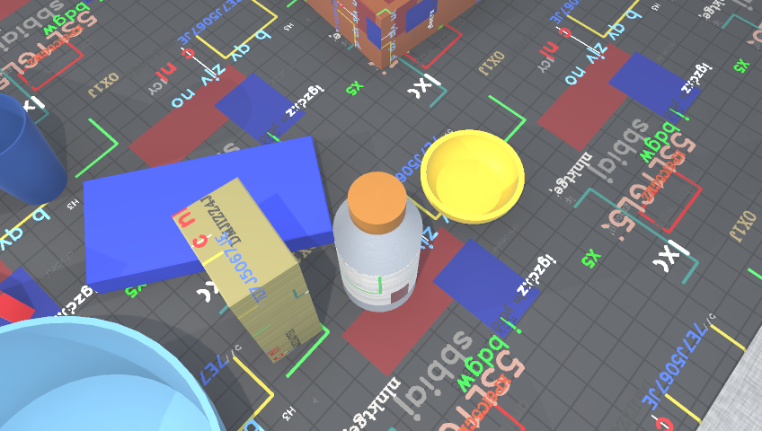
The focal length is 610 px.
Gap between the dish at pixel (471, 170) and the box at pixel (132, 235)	67 millimetres
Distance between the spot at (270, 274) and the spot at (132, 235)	166 millimetres
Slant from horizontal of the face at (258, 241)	0°
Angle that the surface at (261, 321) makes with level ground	90°
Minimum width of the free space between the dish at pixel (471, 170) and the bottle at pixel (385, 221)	32 millimetres
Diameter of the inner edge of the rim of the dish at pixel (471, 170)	64 millimetres
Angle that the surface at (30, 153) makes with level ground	84°
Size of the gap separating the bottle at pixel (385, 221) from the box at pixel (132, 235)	14 millimetres
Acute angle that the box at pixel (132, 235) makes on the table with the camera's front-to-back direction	77°
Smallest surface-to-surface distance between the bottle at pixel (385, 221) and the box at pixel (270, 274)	27 millimetres
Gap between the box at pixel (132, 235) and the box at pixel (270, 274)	6 millimetres
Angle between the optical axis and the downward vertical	25°
